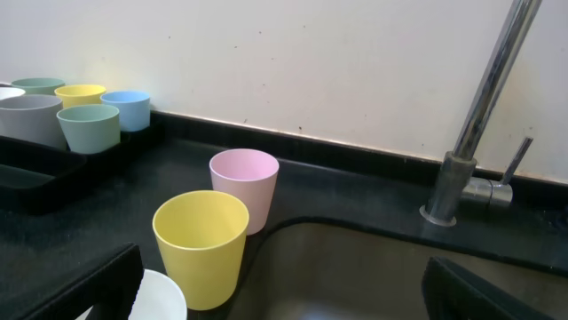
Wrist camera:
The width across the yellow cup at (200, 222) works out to 6.5 cm.
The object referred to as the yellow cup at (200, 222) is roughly 9.9 cm long.
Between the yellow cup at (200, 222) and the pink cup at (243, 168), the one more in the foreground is the yellow cup.
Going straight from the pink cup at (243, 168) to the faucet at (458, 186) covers 27.1 cm.
